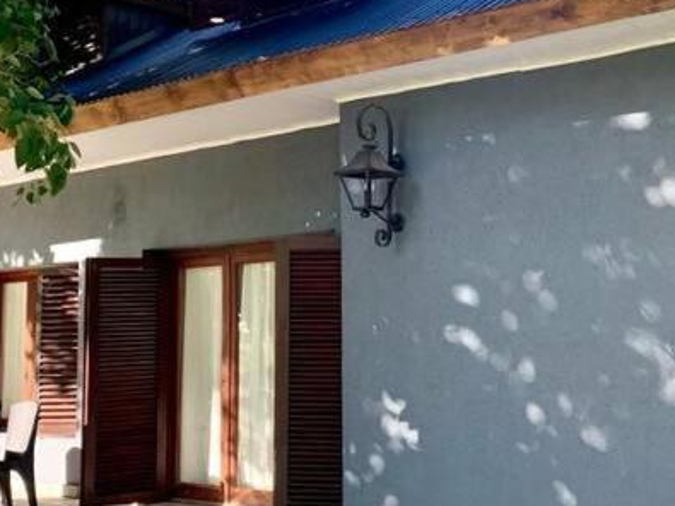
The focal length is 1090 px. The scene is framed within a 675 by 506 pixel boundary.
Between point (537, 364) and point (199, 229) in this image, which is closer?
point (537, 364)

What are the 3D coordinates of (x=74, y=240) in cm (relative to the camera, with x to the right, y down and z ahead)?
(-242, -13, 1012)

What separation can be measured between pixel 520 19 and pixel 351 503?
333 cm

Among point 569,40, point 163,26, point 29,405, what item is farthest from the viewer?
point 163,26

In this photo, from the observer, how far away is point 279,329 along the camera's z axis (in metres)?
7.54

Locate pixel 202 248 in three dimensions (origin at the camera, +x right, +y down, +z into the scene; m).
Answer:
(-1.11, -0.04, 9.07)

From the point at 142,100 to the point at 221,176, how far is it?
1649 mm

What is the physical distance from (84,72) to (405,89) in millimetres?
5124

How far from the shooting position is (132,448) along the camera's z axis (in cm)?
911

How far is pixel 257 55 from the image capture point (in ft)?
24.5

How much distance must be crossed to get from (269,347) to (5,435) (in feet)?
8.11

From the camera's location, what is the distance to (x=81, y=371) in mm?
9034

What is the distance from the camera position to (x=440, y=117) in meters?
6.60

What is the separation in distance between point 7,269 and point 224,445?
10.7 feet

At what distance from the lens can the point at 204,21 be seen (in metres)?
10.1

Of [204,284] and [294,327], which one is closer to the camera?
[294,327]

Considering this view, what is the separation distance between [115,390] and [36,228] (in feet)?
7.47

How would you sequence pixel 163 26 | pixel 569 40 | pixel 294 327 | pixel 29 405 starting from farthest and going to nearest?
pixel 163 26 → pixel 29 405 → pixel 294 327 → pixel 569 40

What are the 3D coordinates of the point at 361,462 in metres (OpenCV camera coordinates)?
(0.15, 1.30, 6.97)

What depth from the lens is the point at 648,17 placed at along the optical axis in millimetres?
5239

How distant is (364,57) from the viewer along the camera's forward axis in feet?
20.0

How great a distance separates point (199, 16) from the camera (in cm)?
1004
